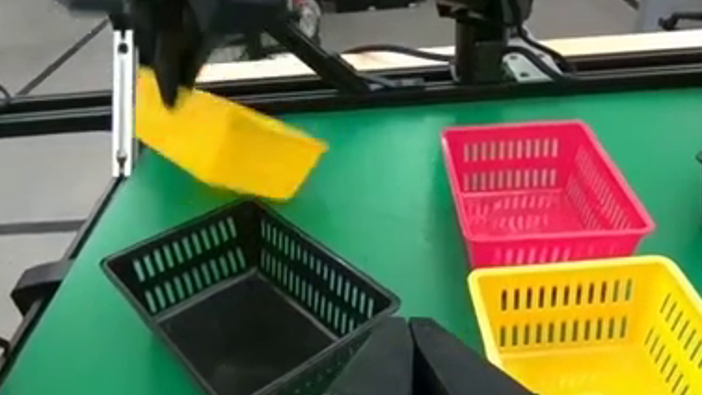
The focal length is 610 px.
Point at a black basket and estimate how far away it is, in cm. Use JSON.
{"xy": [263, 310], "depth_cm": 39.3}
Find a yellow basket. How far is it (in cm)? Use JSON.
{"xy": [602, 330], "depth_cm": 33.9}
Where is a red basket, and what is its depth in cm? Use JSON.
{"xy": [550, 207], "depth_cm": 46.1}
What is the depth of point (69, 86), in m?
2.912
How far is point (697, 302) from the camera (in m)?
0.290
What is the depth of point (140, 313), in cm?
32.3
